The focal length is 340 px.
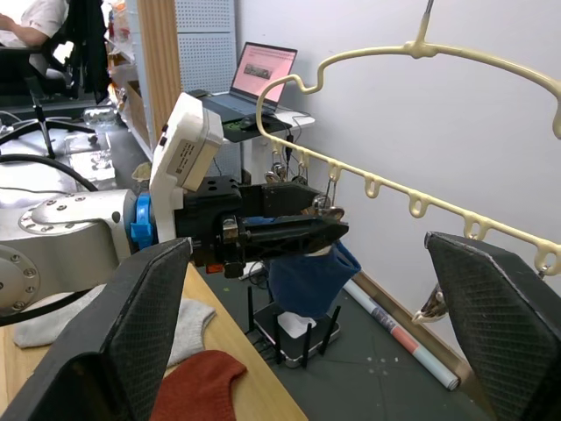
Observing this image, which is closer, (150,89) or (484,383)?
(484,383)

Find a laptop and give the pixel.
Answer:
(263, 71)

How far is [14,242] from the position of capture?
0.593ft

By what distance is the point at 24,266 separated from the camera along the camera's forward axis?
0.187 meters

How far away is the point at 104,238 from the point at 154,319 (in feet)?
0.485

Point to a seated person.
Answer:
(25, 22)

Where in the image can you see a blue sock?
(311, 272)

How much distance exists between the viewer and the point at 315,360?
109.2 centimetres

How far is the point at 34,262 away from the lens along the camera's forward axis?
0.620 ft

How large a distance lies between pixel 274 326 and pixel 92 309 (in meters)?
1.091

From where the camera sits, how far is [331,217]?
226mm

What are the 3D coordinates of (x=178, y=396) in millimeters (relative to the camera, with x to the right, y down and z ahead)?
(-108, 197, 356)

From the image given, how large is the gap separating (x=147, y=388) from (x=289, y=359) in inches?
42.03

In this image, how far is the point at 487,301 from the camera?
0.250 feet

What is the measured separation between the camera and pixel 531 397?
64 mm

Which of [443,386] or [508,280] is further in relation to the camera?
[443,386]

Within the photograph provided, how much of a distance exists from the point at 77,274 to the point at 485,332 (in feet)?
0.682

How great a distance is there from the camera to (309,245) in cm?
21.9

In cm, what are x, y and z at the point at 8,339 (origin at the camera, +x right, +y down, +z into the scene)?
(-33.4, 16.0, 41.2)

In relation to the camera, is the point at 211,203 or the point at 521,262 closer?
the point at 521,262
